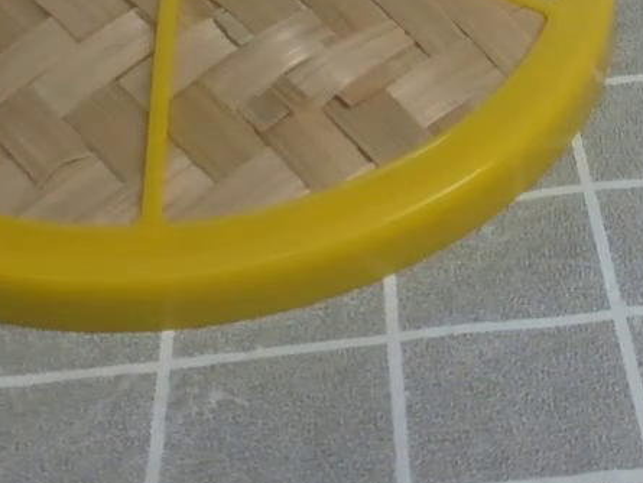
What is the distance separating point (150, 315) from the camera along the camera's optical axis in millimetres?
285

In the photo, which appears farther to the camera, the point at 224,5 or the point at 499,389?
the point at 224,5

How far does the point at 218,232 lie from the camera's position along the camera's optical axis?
0.924ft

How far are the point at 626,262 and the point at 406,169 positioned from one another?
0.053 meters

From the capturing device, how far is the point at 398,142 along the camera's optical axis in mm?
293

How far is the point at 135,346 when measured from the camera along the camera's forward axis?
28.7 centimetres

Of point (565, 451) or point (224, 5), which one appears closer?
point (565, 451)

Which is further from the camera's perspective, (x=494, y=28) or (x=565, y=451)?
(x=494, y=28)

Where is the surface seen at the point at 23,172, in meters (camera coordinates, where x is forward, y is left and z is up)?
(0.298, 0.066, 0.016)

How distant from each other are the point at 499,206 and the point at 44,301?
102 mm

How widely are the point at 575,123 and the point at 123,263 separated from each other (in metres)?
0.112

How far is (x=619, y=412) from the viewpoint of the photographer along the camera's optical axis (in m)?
0.260

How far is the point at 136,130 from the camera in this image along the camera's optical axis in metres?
0.303

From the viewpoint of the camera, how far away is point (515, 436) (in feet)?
0.849

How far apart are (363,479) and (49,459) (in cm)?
6.3

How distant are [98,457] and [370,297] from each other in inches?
2.58

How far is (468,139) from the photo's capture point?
0.294 meters

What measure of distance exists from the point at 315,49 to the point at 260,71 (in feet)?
0.048

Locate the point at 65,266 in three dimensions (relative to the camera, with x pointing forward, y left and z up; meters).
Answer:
(0.281, 0.053, -0.005)

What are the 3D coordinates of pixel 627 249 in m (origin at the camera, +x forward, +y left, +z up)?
(0.289, -0.068, -0.002)

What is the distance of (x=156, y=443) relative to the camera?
26.9 centimetres
